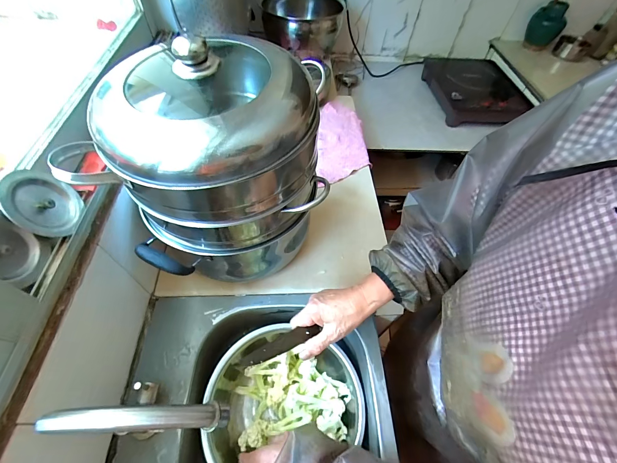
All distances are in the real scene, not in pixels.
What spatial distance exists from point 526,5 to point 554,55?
20.8cm

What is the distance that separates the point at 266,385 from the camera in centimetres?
52.9

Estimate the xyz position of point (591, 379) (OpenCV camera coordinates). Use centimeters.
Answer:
(17.8, 9.3, 17.8)

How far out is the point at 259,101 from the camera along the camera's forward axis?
319 millimetres

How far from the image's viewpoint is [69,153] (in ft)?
1.08

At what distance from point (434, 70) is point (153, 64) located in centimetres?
113.6

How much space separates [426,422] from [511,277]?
1.222ft

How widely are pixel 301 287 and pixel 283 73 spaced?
36.4 cm

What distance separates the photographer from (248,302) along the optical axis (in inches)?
20.81

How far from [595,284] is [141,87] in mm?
519

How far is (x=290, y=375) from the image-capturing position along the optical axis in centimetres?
53.5

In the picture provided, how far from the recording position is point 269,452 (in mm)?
402

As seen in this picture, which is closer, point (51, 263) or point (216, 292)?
point (51, 263)

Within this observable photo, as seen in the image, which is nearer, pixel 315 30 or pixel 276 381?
pixel 276 381

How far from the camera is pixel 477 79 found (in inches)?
41.65

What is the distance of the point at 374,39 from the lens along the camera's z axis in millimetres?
1123

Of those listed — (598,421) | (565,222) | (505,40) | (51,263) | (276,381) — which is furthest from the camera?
(505,40)

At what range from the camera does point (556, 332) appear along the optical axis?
215 millimetres

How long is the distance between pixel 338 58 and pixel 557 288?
1170 millimetres

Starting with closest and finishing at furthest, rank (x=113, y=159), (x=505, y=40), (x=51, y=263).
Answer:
(x=113, y=159), (x=51, y=263), (x=505, y=40)

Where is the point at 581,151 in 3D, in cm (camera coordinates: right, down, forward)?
(21.2, -6.2, 22.0)

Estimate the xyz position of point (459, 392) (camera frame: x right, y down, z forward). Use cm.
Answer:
(15.9, 17.0, 29.9)

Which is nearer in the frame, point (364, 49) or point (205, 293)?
point (205, 293)
